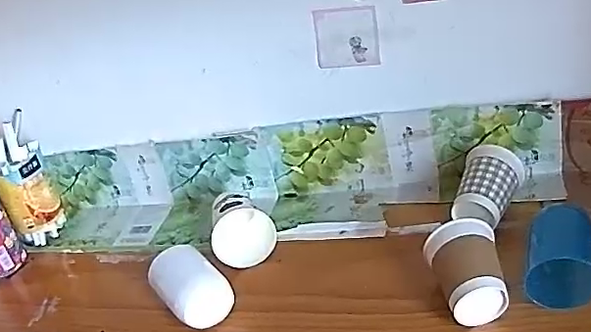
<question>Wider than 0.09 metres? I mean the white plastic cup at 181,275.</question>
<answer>no</answer>
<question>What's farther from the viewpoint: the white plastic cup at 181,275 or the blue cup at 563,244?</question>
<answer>white plastic cup</answer>
